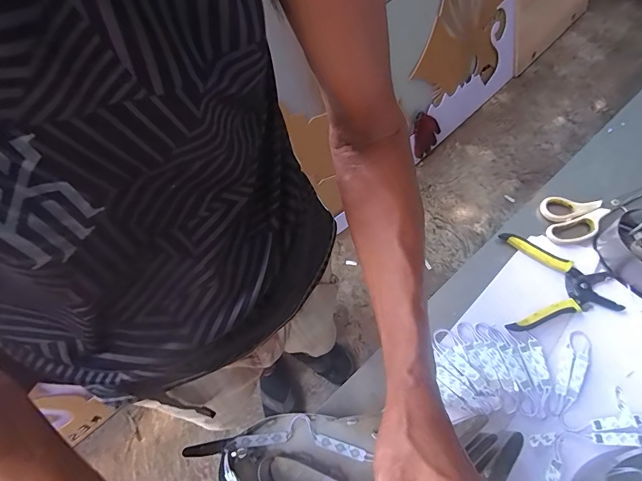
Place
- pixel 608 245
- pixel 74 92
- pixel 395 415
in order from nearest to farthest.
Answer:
pixel 74 92 → pixel 395 415 → pixel 608 245

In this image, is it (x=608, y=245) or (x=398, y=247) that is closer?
(x=398, y=247)

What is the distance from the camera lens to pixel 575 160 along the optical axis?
23.64 inches

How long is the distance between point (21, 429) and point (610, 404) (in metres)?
0.588

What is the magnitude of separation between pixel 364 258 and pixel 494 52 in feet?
5.333

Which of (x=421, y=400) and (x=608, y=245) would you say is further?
(x=608, y=245)

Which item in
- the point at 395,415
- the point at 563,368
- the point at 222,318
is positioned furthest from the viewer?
the point at 563,368

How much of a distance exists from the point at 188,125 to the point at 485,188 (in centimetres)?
149.5

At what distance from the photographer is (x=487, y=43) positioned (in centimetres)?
153.9

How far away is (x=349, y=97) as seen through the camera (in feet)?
1.006

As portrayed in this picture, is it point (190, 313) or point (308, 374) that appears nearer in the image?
point (190, 313)

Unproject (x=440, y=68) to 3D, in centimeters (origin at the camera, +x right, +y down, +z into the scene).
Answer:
(45.2, -64.6, 144.5)

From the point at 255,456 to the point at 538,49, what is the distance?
2.080 metres

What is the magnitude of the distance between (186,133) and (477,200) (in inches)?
56.67

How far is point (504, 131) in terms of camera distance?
5.232 ft

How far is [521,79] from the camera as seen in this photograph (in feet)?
5.656

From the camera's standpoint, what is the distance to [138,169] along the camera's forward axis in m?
0.222

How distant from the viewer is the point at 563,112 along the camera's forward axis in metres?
1.651

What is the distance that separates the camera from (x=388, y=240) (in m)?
0.335

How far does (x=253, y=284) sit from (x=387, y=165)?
153 millimetres

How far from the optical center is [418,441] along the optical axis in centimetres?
27.7

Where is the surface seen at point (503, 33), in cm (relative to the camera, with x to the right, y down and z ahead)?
(75.7, -85.6, 157.2)

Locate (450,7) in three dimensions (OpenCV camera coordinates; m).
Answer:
(0.429, -0.769, 1.268)
